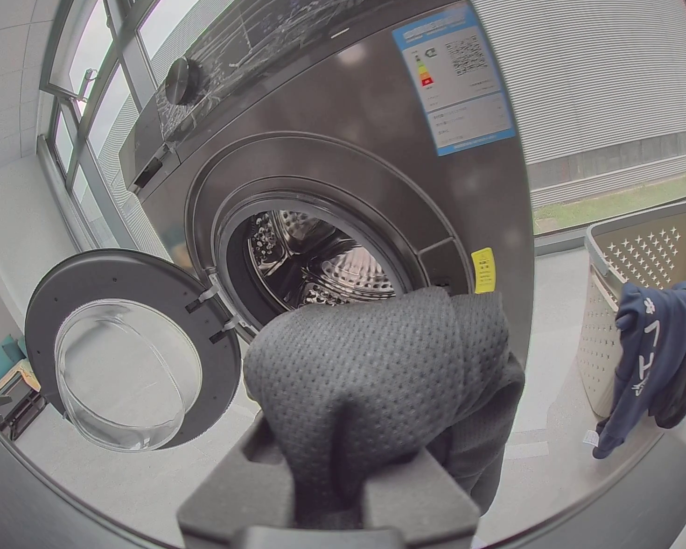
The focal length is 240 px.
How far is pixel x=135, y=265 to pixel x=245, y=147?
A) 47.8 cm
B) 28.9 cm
B) 28.9 cm
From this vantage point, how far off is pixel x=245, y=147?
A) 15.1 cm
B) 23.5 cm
B) 23.5 cm
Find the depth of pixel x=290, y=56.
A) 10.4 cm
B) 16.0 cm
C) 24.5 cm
B) 16.0 cm
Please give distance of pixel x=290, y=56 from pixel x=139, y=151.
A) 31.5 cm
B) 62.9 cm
A) 31.5 cm
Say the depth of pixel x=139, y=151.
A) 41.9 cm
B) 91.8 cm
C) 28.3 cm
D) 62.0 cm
C) 28.3 cm
